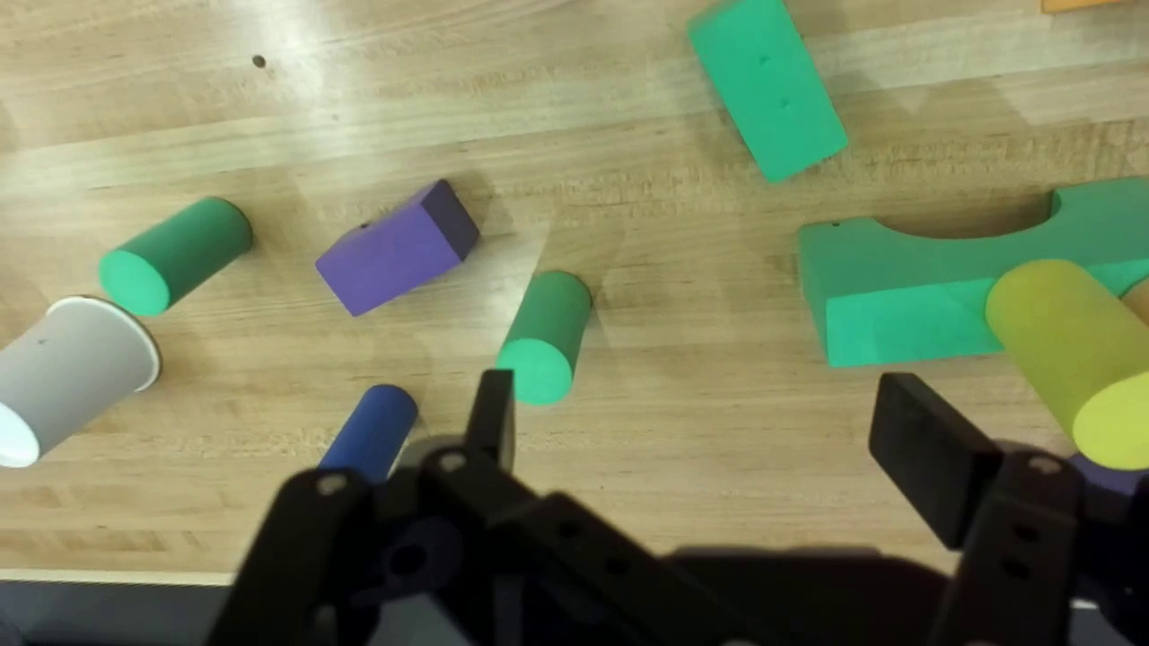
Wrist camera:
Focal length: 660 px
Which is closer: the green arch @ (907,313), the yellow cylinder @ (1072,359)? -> the yellow cylinder
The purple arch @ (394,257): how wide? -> 3.9 centimeters
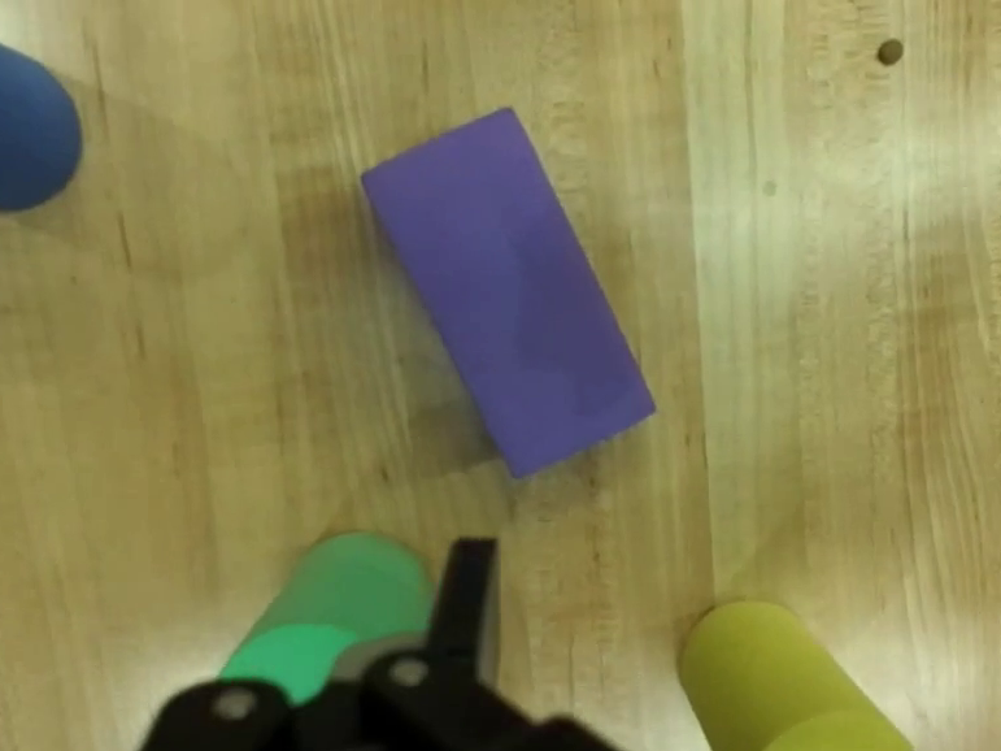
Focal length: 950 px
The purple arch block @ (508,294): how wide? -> 3.7 centimeters
